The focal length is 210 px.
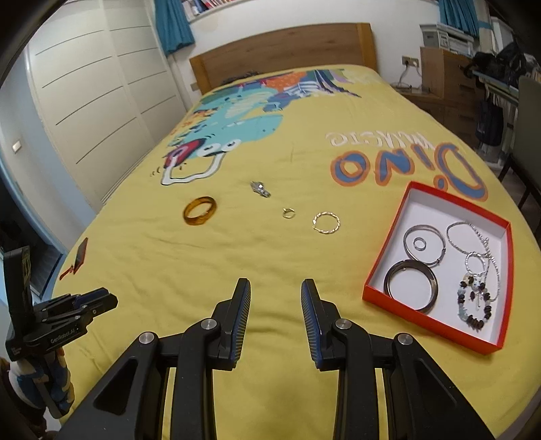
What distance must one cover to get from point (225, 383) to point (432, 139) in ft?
2.221

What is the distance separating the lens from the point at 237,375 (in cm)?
19.4

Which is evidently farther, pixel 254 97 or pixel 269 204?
pixel 254 97

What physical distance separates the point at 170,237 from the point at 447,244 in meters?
0.491

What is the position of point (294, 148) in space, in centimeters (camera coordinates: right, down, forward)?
(4.7, -20.2, 48.3)

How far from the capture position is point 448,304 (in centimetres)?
17.8

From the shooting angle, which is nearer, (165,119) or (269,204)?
(269,204)

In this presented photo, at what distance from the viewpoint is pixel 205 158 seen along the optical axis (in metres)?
0.582

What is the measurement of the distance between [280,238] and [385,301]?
175mm

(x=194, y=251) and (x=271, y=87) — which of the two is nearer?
(x=194, y=251)

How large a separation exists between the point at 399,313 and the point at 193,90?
225.8cm

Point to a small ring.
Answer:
[288,213]

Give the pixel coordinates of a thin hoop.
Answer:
(326,222)

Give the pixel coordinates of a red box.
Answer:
(380, 250)

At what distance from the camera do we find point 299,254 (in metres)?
0.285

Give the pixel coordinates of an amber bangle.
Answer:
[200, 210]

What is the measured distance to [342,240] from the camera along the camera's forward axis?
0.283 m

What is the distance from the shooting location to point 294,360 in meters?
0.195

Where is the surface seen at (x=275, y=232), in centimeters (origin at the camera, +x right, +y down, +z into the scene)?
(0.0, 0.2, 32.2)

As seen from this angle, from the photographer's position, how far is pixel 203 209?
0.408 metres

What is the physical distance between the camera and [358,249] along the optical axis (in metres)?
0.267
